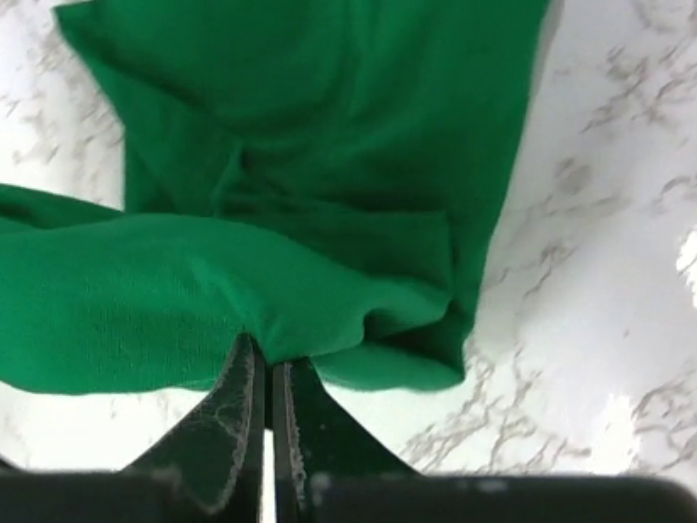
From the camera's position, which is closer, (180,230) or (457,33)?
(180,230)

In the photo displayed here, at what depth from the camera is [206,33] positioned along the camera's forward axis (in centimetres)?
29.4

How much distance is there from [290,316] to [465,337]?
157 mm

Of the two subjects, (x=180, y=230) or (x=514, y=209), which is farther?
(x=514, y=209)

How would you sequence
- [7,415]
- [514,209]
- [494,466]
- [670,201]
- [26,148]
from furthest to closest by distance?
[7,415], [26,148], [494,466], [514,209], [670,201]

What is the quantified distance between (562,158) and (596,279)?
1.88 inches

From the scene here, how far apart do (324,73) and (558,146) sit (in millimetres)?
98

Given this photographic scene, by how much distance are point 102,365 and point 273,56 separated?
173 mm

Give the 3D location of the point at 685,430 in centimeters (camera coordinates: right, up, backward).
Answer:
(12.6, -6.3, -26.2)

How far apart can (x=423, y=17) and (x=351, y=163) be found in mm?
63

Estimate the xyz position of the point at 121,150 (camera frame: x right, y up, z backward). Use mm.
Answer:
(-118, 58, -335)

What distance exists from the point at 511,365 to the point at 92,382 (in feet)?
0.584

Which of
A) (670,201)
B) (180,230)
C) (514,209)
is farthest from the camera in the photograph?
(514,209)

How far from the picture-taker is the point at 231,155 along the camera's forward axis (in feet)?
0.972

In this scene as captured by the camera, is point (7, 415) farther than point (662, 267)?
Yes

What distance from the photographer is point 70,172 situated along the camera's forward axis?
35.2 cm

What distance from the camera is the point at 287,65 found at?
28.5cm

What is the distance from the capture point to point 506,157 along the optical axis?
0.861 feet

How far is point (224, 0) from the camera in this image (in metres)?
0.288

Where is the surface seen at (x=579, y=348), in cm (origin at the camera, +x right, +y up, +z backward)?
(9.0, -3.4, -27.0)

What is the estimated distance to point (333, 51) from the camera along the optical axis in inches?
10.87

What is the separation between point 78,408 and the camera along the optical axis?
388 mm

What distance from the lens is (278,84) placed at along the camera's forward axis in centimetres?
28.7
